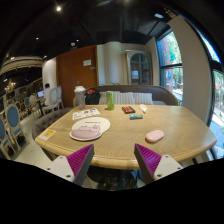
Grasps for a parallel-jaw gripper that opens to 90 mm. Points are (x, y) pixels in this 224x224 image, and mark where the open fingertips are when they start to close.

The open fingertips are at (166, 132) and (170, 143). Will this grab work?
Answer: No

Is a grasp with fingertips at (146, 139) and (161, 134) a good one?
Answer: No

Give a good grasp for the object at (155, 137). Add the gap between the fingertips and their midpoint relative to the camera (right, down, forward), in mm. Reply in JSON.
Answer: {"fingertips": [[145, 133], [158, 143]], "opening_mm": 87, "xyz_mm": [176, 120, 349]}

